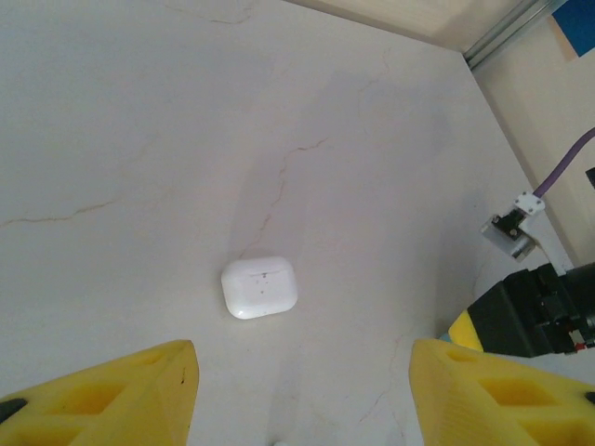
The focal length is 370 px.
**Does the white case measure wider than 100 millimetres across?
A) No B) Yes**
A) No

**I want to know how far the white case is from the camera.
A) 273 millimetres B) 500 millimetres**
A) 273 millimetres

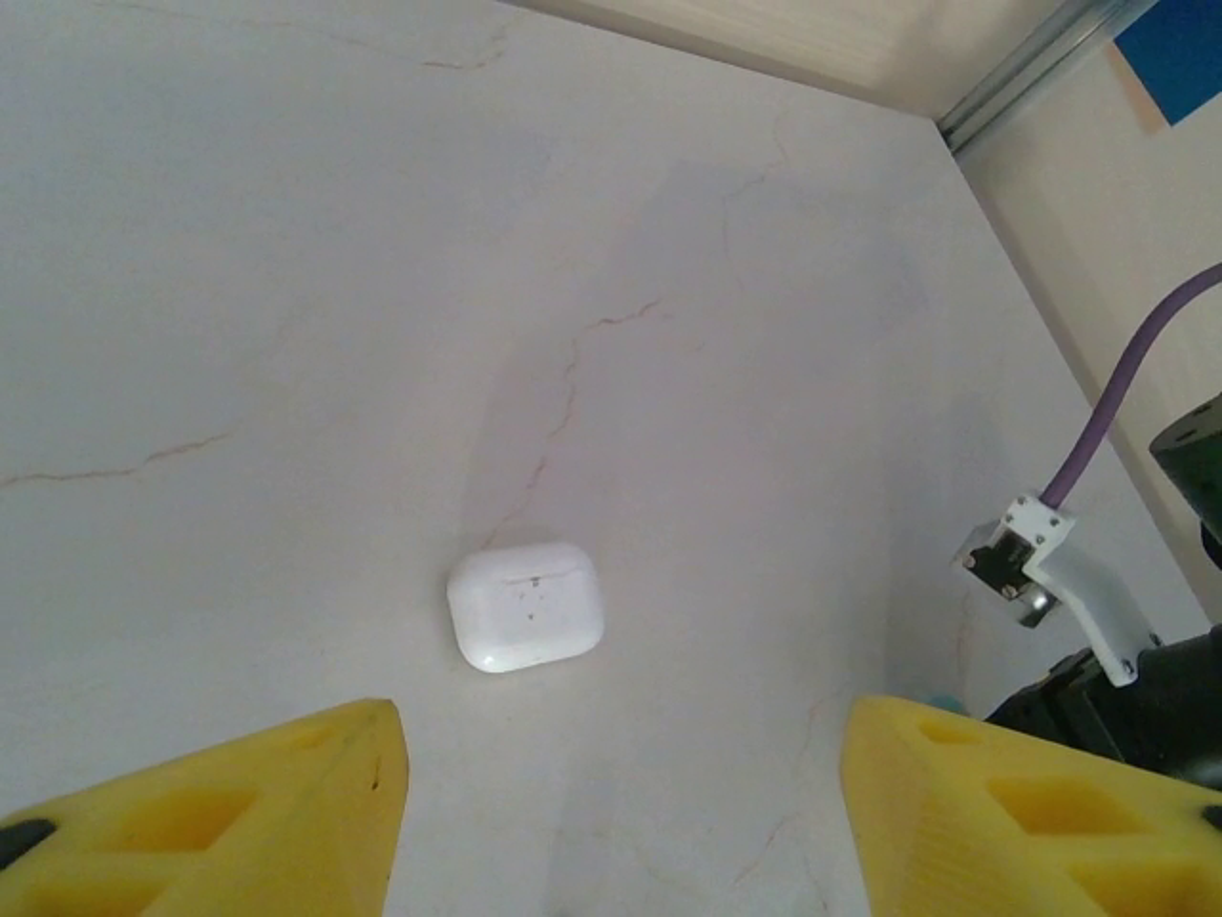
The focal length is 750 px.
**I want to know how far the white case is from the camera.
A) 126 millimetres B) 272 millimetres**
B) 272 millimetres

